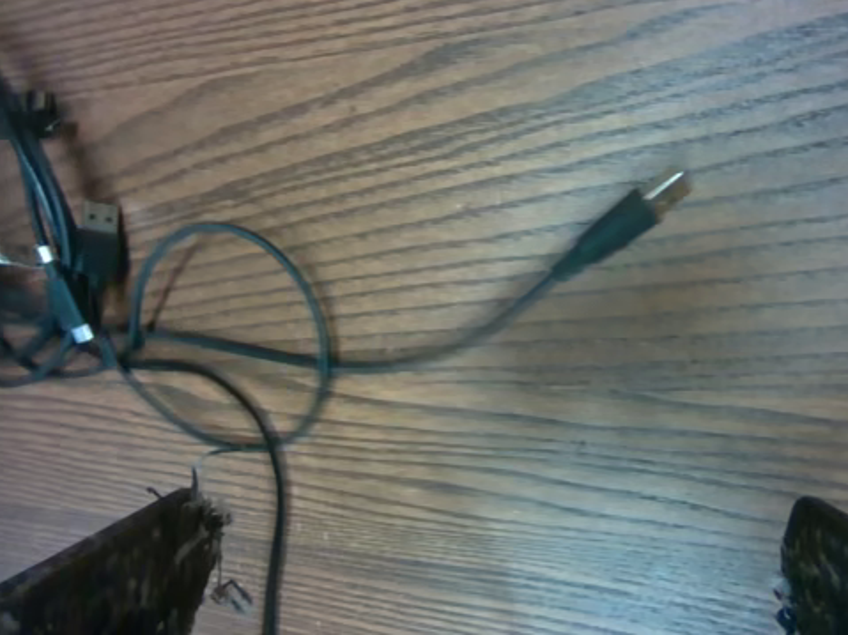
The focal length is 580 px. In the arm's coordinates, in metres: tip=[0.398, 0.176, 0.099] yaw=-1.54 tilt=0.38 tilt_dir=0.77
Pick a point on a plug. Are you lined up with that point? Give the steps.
Plug: pixel (648, 202)
Going straight down, the gripper lands at: (592, 370)
Offset right in the image ≈ 0.017 m
Offset up in the image ≈ 0.057 m
Image right, in the arm's axes = (cos(yaw), sin(yaw)) = (cos(-1.54), sin(-1.54)) = (0.031, -1.000)
Image up, in the arm's axes = (-sin(yaw), cos(yaw)) = (1.000, 0.031)
Move = offset right · image right + offset up · image up = 0.017 · (0.031, -1.000) + 0.057 · (1.000, 0.031) = (0.058, -0.015) m
New position = tip + move = (0.398, 0.176) + (0.058, -0.015) = (0.456, 0.161) m
Length of the move = √(0.058² + (-0.015)²) = 0.060 m
Lined up (within 0.02 m)? 0.060 ≥ 0.02, so no
